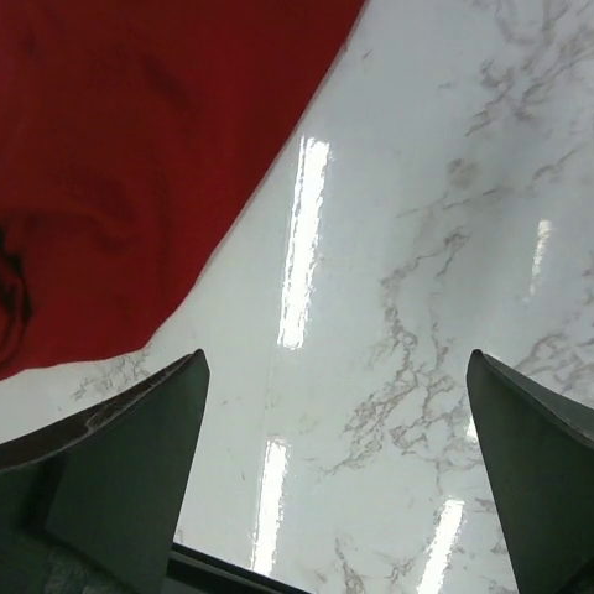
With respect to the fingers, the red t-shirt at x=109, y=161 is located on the left.
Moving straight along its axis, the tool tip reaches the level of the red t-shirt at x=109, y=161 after 13.5 centimetres.
